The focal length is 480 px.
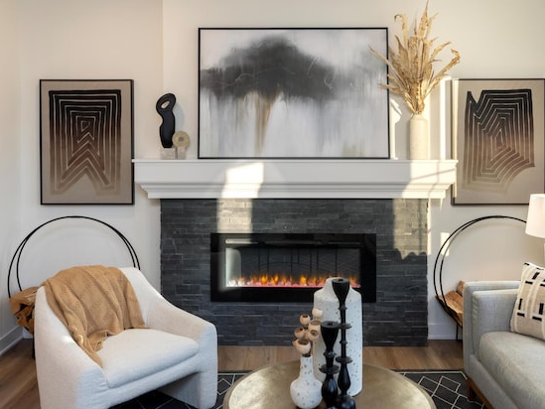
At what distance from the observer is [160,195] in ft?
11.6

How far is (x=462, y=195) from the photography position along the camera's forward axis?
3.61m

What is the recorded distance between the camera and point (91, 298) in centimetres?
265

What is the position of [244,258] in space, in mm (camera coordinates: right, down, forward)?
(-213, 413, 3635)

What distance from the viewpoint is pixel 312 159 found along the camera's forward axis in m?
3.52

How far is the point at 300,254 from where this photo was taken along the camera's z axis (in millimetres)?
3624

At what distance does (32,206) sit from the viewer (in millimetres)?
3758

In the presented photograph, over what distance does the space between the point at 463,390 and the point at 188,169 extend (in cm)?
228

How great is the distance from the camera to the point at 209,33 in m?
3.53

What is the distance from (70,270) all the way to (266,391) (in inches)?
57.3

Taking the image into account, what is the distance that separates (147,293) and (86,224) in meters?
1.19

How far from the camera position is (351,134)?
11.6 ft

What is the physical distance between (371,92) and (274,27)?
0.87 meters

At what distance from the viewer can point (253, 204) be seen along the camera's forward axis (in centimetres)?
355

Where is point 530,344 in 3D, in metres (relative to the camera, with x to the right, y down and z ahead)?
(1.22, 0.67, 2.27)

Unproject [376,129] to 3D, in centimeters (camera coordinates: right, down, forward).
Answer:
(77, -55, 353)

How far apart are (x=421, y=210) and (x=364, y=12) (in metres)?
1.54

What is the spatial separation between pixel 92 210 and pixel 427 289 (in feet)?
8.75
